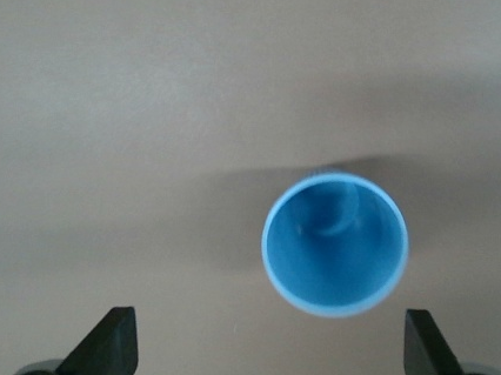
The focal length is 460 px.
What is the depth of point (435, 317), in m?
0.370
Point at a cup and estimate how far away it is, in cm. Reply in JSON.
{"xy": [335, 232], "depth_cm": 35.8}
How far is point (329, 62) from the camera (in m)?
0.339
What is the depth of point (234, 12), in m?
0.333
